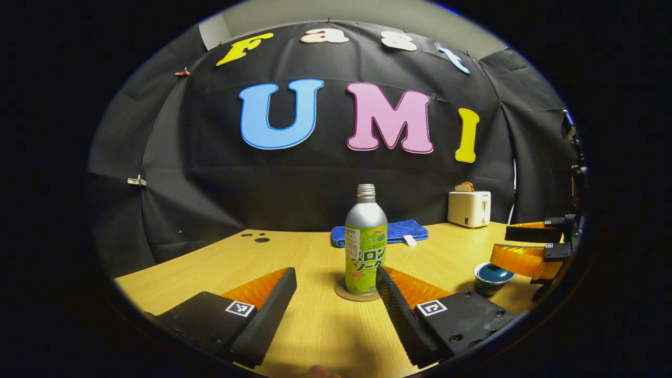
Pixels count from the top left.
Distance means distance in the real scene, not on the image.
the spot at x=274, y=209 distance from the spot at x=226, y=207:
22.4 centimeters
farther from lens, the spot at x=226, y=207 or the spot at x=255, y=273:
the spot at x=226, y=207
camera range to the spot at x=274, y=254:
43.7 centimeters
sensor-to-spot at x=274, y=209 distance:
62.8 centimeters
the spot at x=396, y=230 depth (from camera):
58.6 centimeters
